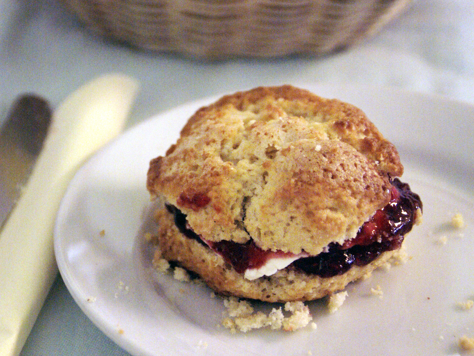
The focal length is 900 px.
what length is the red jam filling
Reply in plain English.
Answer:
In real life, the red jam filling is about 59 millimeters long.
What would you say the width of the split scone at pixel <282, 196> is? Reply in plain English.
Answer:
The physical width of the split scone at pixel <282, 196> comes out to 72 millimeters.
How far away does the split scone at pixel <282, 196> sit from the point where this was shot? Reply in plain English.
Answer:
The depth at the split scone at pixel <282, 196> is 232 millimeters.
